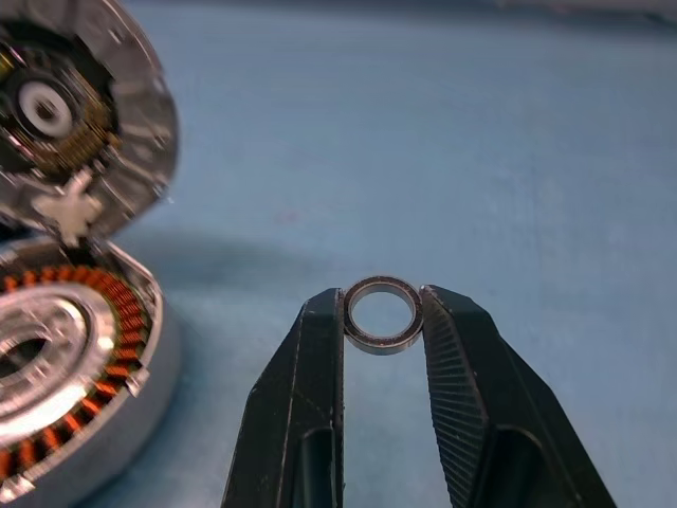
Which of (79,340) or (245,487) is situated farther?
(79,340)

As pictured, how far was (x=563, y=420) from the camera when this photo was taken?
62 mm

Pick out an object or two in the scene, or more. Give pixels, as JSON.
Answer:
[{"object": "small metal ring", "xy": [383, 314]}]

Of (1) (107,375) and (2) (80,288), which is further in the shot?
(2) (80,288)

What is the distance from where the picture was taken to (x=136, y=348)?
13.6 cm

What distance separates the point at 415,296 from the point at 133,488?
112mm

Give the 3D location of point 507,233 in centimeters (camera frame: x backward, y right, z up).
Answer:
(-19.7, 8.2, 1.0)

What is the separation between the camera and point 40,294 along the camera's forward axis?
147 mm

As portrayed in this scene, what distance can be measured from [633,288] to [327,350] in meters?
0.16

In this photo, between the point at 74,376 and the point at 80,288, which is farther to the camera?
the point at 80,288

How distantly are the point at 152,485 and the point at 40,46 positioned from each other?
5.77 inches

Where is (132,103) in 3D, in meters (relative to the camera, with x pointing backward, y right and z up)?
(-0.146, -0.070, 0.053)

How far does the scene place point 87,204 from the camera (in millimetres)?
157

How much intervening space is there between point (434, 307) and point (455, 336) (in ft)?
0.05

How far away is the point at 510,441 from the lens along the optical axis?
0.198 feet

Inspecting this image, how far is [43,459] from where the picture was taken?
0.376 ft

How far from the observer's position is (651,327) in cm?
16.0

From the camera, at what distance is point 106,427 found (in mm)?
123
